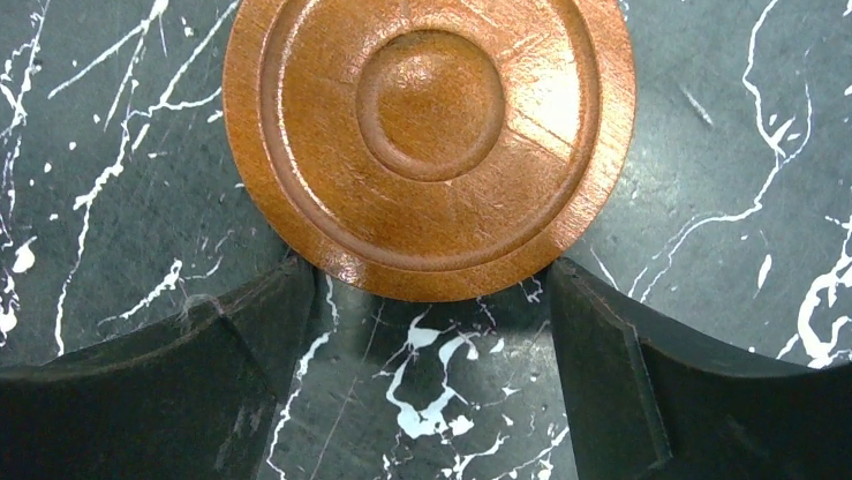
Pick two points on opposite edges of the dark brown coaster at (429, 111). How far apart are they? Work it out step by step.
True size ≈ 10.5 cm
Edges: (226, 113), (632, 113)
Size in the image = 632 - 226 = 406 px
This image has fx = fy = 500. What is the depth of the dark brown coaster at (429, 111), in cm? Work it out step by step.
Distance = focal length * true size / size in the image = 500 * 10.5 / 406 = 12.9 cm
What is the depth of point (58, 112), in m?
0.143
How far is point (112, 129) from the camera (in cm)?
14.4
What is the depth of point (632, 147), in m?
0.145
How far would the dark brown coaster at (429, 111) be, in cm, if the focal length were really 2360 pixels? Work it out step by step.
Distance = focal length * true size / size in the image = 2360 * 10.5 / 406 = 61.0 cm
